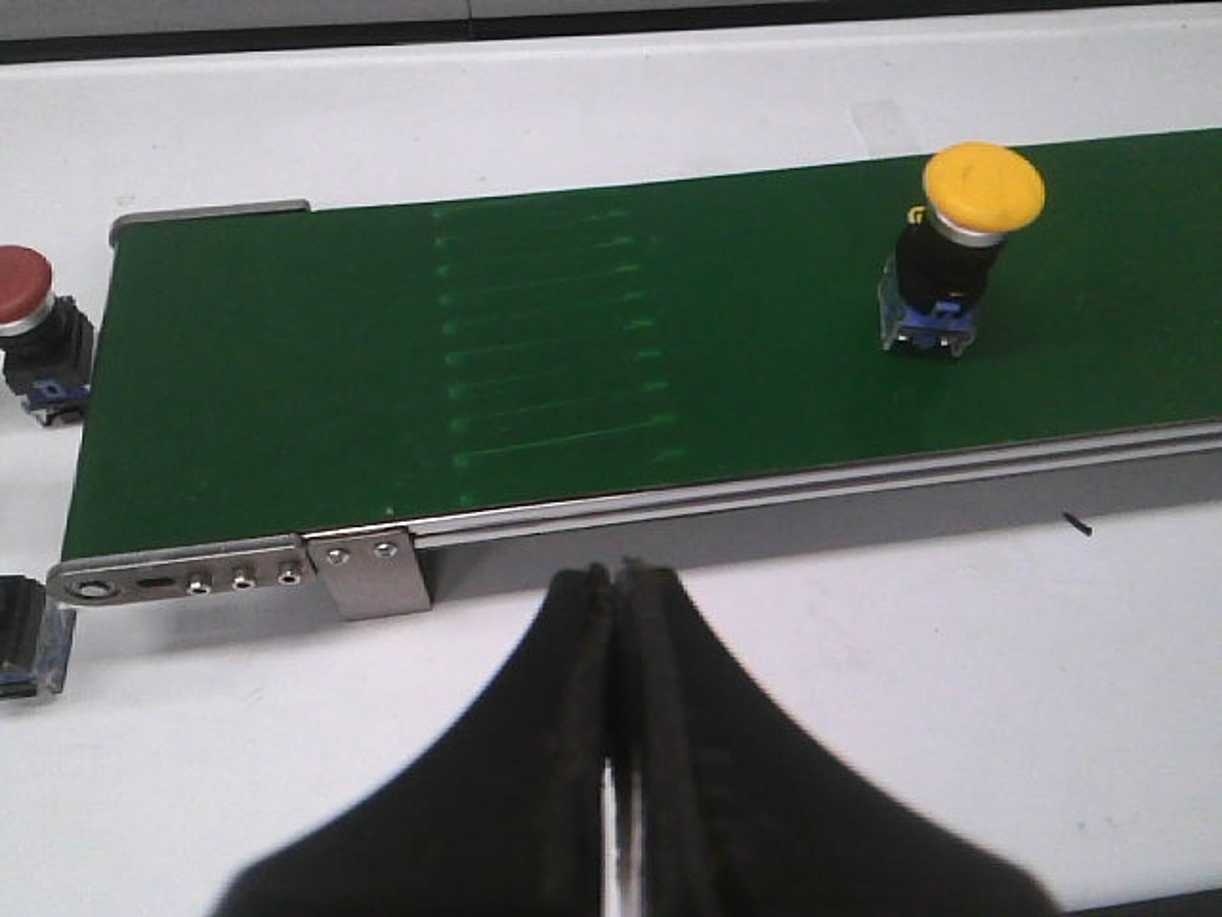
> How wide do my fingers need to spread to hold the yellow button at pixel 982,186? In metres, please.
0.037 m
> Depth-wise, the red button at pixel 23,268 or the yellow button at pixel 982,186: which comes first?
the yellow button
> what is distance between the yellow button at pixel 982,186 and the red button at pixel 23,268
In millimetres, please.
350 mm
